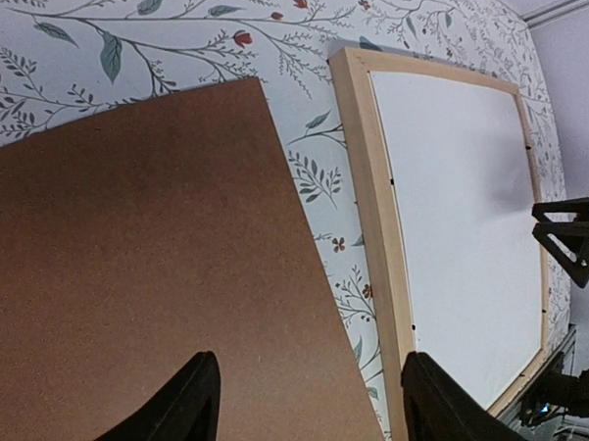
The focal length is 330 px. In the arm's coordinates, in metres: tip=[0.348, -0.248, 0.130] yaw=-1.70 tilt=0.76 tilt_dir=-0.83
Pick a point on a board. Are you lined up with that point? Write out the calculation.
Board: pixel (147, 284)
Going straight down, the gripper lands at: (209, 300)
Gap right in the picture ≈ -0.040 m
Gap up in the picture ≈ 0.011 m
Picture right, in the arm's axes = (cos(yaw), sin(yaw)) = (cos(-1.70), sin(-1.70)) = (-0.129, -0.992)
Picture up, in the arm's axes = (-sin(yaw), cos(yaw)) = (0.992, -0.129)
Move = gap right * picture right + gap up * picture up = -0.040 * (-0.129, -0.992) + 0.011 * (0.992, -0.129) = (0.016, 0.038) m
Goal = tip + move = (0.348, -0.248) + (0.016, 0.038) = (0.364, -0.210) m
Distance to move = sqrt(0.016^2 + 0.038^2) = 0.041 m
Lined up (within 0.02 m)? 0.041 >= 0.02, so no
